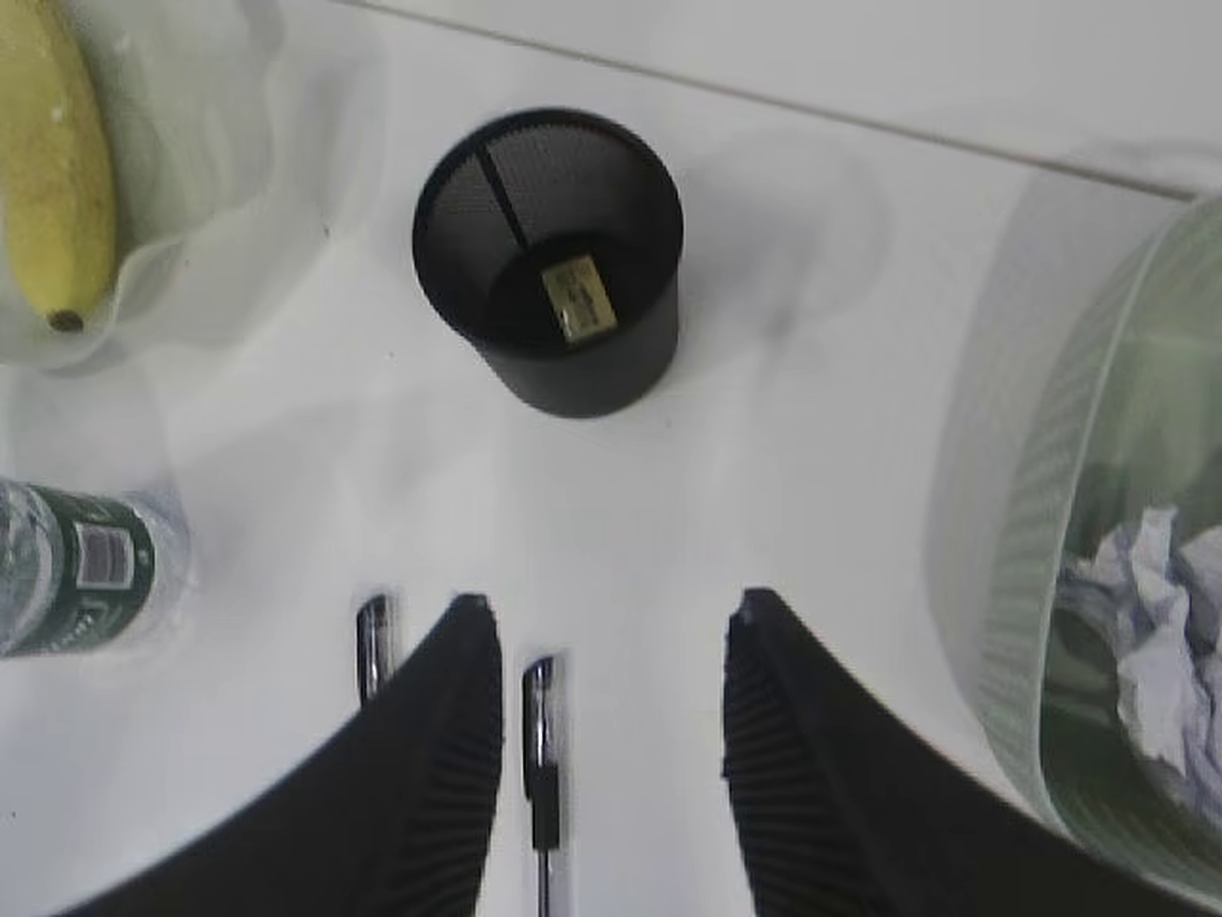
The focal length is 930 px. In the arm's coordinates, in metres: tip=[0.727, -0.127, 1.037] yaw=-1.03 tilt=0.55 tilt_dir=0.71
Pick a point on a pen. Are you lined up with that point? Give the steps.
Pen: at (541, 768)
Spot straight below the gripper: (661, 561)
Gap right in the picture ≈ -0.045 m
Gap up in the picture ≈ -0.075 m
Picture right, in the arm's axes = (cos(yaw), sin(yaw)) = (cos(-1.03), sin(-1.03)) = (0.515, -0.857)
Picture up, in the arm's axes = (-sin(yaw), cos(yaw)) = (0.857, 0.515)
Move = gap right × picture right + gap up × picture up = -0.045 × (0.515, -0.857) + (-0.075) × (0.857, 0.515) = (-0.087, 0.000) m
Target = tip + move = (0.727, -0.127) + (-0.087, 0.000) = (0.640, -0.127) m
Distance to move = √((-0.087)² + 0.000²) = 0.087 m
Lined up (within 0.02 m)? 0.087 ≥ 0.02, so no
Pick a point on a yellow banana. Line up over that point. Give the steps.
Yellow banana: at (58, 180)
Spot straight below the gripper: (661, 561)
Gap right in the picture ≈ -0.234 m
Gap up in the picture ≈ 0.152 m
Picture right, in the arm's axes = (cos(yaw), sin(yaw)) = (cos(-1.03), sin(-1.03)) = (0.515, -0.857)
Picture up, in the arm's axes = (-sin(yaw), cos(yaw)) = (0.857, 0.515)
Move = gap right × picture right + gap up × picture up = -0.234 × (0.515, -0.857) + 0.152 × (0.857, 0.515) = (0.010, 0.279) m
Target = tip + move = (0.727, -0.127) + (0.010, 0.279) = (0.737, 0.152) m
Distance to move = √(0.010² + 0.279²) = 0.279 m
Lined up already (within 0.02 m)? 0.279 ≥ 0.02, so no
